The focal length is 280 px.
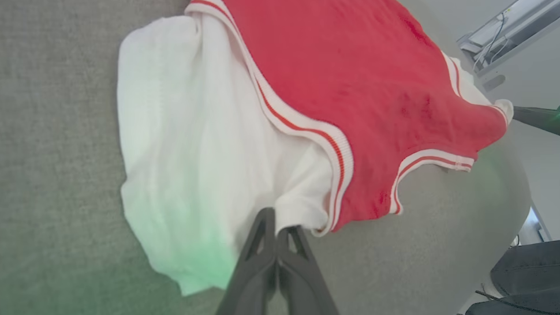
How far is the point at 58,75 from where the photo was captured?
0.390 ft

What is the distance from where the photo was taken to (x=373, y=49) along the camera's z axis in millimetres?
260

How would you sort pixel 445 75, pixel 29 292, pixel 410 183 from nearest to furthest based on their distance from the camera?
pixel 29 292 → pixel 410 183 → pixel 445 75

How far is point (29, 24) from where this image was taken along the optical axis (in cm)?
12.1

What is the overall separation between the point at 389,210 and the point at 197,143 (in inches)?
5.84

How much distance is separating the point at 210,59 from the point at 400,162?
157 mm

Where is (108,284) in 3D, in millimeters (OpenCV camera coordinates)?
(-66, 48, 105)

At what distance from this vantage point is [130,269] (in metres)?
0.11

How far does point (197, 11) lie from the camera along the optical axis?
14.9 cm

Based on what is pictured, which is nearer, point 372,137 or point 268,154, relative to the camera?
point 268,154

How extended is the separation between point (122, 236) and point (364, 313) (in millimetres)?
140

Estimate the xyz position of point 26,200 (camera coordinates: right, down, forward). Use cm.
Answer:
(-9.2, 1.6, 10.0)

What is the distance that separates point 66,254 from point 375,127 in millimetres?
185

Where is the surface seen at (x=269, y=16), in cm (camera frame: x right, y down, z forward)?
(-0.7, -9.5, 19.4)

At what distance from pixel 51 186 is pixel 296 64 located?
0.483 feet

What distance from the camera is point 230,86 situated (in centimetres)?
13.0

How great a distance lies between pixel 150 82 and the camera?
126mm

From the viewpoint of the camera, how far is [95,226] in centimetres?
10.8

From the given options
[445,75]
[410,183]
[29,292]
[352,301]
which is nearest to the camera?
[29,292]

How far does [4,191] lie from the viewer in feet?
0.32

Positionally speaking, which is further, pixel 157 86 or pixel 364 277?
pixel 364 277

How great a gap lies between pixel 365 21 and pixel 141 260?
0.27 meters
